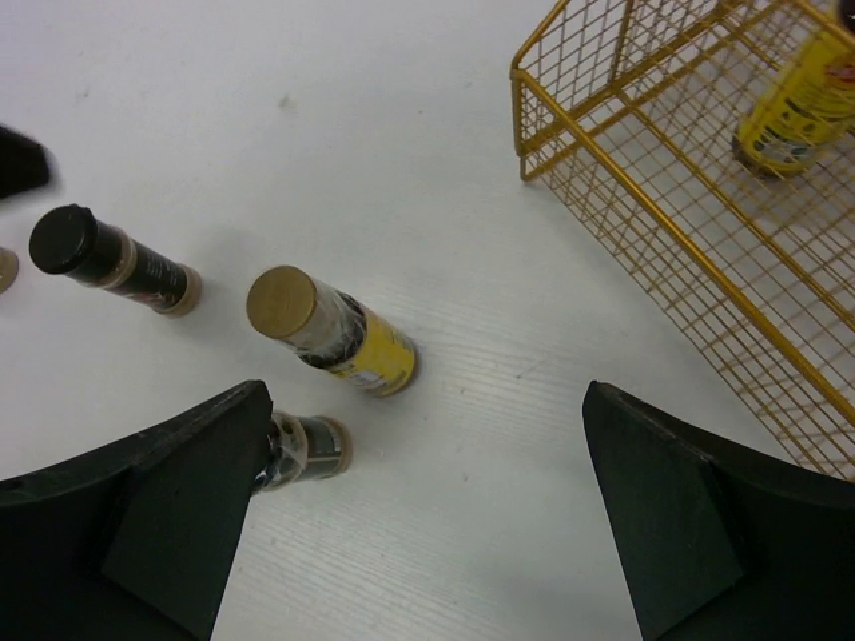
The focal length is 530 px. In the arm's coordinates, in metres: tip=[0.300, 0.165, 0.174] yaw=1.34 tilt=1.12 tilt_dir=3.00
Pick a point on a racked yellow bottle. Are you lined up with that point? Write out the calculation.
Racked yellow bottle: pixel (802, 100)
Spot straight below the gripper: (481, 426)
Offset right in the picture ≈ 0.154 m
Offset up in the picture ≈ 0.132 m
Picture right, in the arm's axes = (cos(yaw), sin(yaw)) = (cos(1.34), sin(1.34)) = (0.229, 0.973)
Picture up, in the arm's axes = (-sin(yaw), cos(yaw)) = (-0.973, 0.229)
Move = offset right × picture right + offset up × picture up = 0.154 × (0.229, 0.973) + 0.132 × (-0.973, 0.229) = (-0.093, 0.180) m
Target = tip + move = (0.300, 0.165) + (-0.093, 0.180) = (0.207, 0.345) m
Distance to move = √((-0.093)² + 0.180²) = 0.203 m
Lined up (within 0.02 m)? 0.203 ≥ 0.02, so no
